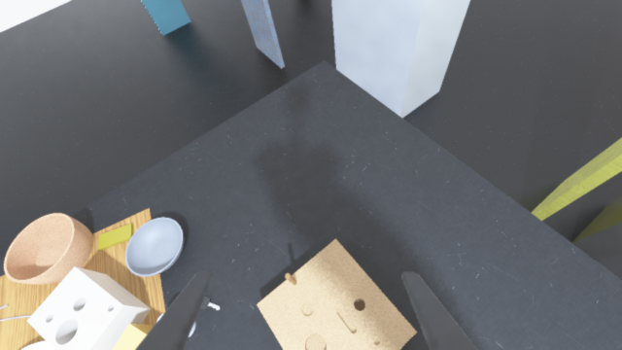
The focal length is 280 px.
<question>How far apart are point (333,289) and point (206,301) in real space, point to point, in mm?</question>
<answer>about 237 millimetres</answer>
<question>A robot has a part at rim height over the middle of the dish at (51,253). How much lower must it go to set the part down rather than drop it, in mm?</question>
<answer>about 50 millimetres</answer>
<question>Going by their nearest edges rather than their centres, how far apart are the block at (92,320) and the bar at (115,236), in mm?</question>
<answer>about 57 millimetres</answer>
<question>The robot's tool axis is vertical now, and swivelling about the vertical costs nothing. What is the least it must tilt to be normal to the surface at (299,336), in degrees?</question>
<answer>about 0°</answer>
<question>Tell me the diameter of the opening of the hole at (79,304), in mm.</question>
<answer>about 22 millimetres</answer>
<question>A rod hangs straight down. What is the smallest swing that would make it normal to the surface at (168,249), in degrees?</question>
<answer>about 0°</answer>
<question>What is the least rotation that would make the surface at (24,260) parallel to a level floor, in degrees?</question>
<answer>about 82°</answer>
